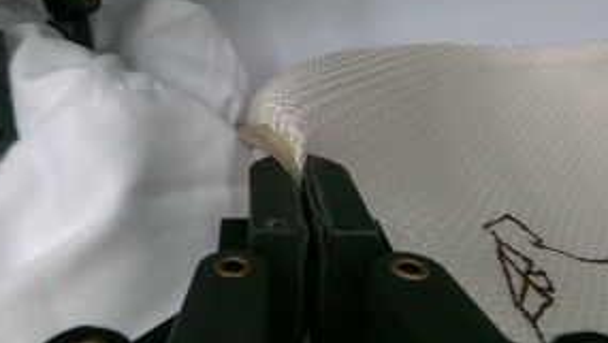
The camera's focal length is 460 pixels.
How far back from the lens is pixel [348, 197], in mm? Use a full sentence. The estimated depth of pixel [348, 197] from the camera is 89 mm.
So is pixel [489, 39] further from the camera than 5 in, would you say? Yes
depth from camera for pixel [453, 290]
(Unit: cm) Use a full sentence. The distance from the camera to pixel [453, 290] is 6.8 cm.
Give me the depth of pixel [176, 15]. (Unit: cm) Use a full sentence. Relative to the camera, pixel [176, 15] sits at a depth of 17.4 cm.
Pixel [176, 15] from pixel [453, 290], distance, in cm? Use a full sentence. A straight line from pixel [176, 15] to pixel [453, 290] would be 14.9 cm long.
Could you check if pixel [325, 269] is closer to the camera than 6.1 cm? No
